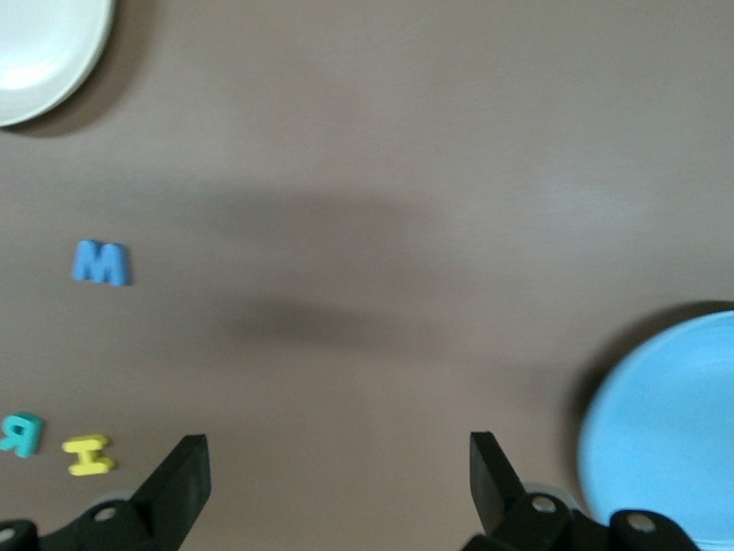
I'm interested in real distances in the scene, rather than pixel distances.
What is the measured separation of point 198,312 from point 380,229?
14.9cm

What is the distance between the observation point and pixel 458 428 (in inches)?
12.69

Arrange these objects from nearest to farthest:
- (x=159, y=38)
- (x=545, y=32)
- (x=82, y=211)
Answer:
1. (x=545, y=32)
2. (x=159, y=38)
3. (x=82, y=211)

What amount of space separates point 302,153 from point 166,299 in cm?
14.9

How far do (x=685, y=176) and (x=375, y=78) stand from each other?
0.209 meters

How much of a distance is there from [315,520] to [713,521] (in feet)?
0.926

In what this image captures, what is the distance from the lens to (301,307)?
32.1cm

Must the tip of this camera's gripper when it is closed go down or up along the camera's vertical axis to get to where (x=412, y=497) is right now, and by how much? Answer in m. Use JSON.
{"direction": "down", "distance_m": 0.107}

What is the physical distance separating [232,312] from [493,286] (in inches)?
7.43

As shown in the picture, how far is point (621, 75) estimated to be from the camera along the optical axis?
276 mm

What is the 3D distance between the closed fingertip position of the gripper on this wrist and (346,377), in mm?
162

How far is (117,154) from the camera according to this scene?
0.318 m

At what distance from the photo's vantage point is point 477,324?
30.9 cm

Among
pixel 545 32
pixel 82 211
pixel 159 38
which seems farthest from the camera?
pixel 82 211

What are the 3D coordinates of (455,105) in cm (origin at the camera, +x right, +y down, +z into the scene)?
(5.6, -11.2, 28.9)

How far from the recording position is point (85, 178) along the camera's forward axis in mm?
323

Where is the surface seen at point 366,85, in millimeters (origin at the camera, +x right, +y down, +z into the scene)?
(-2, -127, 293)

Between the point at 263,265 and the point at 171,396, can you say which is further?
the point at 171,396

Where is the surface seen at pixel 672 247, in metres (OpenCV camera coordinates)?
(0.198, -0.020, 0.287)

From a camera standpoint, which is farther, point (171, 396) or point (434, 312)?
point (171, 396)

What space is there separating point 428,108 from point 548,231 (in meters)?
0.114

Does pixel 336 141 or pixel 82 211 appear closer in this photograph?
pixel 336 141

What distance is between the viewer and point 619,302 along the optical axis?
0.296m

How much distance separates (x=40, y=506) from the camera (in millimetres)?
372

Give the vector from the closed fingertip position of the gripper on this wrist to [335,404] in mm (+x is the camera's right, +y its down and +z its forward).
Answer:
(-15, 35, 166)

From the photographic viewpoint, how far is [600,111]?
280 mm

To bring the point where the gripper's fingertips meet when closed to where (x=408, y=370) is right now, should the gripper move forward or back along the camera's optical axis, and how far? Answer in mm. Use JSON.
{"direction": "forward", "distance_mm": 156}
